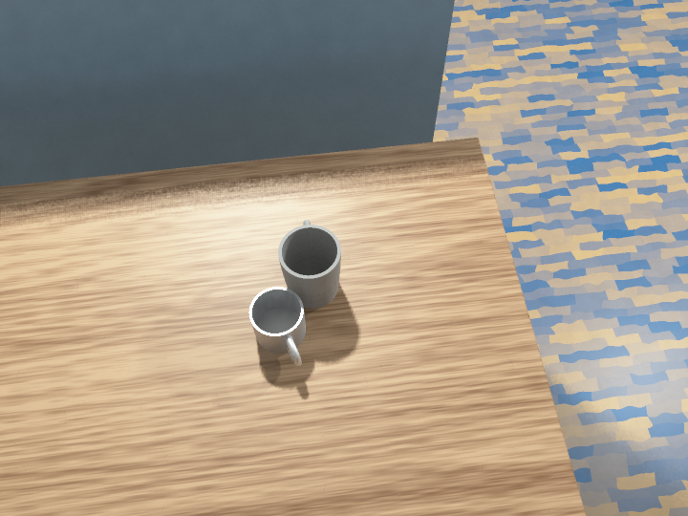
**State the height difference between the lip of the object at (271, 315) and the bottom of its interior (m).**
0.06 metres.

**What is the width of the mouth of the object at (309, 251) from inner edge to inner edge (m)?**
0.07 metres.

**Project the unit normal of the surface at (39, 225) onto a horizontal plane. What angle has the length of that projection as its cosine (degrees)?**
90°.

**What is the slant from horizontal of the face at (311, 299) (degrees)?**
86°.

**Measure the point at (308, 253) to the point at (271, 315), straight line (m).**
0.10 metres.

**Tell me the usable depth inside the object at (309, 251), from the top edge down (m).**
0.10 metres.

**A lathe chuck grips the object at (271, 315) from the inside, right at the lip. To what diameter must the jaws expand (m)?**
0.07 metres.

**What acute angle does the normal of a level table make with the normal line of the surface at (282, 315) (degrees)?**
0°.

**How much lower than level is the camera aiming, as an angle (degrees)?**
60°.

